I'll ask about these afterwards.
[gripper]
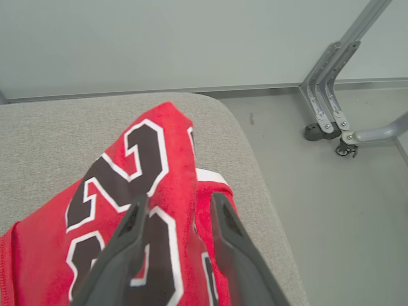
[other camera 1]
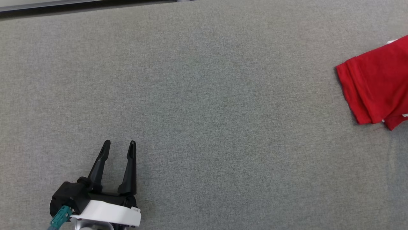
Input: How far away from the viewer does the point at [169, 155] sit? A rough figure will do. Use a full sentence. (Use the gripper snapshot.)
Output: Measured from the camera, the point at [169, 155] is 12 cm away.
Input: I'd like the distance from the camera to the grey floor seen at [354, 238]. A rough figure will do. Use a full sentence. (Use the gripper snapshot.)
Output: Looking through the camera, the grey floor seen at [354, 238] is about 76 cm away.
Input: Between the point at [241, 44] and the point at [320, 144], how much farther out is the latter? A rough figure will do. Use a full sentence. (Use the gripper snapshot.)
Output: The front-to-back separation from the point at [241, 44] back to the point at [320, 144] is 20 cm.
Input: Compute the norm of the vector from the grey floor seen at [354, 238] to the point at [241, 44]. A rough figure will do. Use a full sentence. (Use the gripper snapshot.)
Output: The vector from the grey floor seen at [354, 238] to the point at [241, 44] has a length of 65 cm.
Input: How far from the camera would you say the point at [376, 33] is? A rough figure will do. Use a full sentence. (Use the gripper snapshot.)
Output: The range from the camera to the point at [376, 33] is 82 cm.
